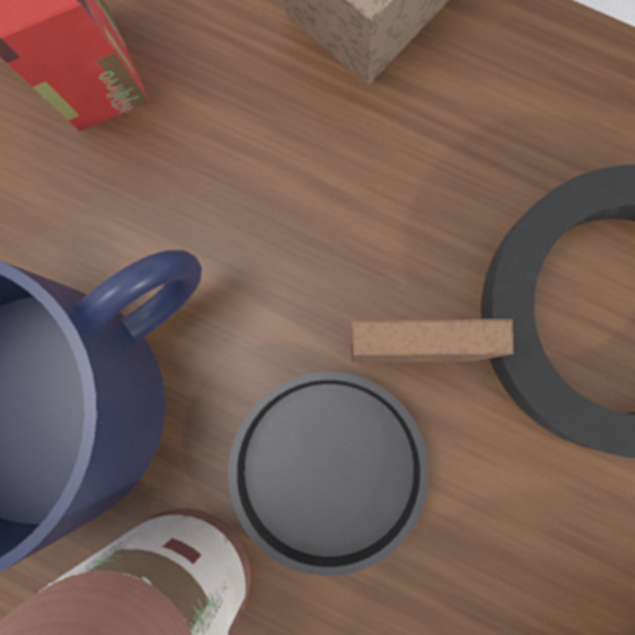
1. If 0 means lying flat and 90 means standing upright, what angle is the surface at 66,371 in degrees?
~0 degrees.
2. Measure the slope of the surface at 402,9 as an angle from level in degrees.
~90 degrees.
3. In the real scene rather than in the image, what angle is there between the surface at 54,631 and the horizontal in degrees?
~69 degrees.
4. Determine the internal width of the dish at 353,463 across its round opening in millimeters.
~67 mm.
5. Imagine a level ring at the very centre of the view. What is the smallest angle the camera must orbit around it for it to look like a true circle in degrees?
~6 degrees.
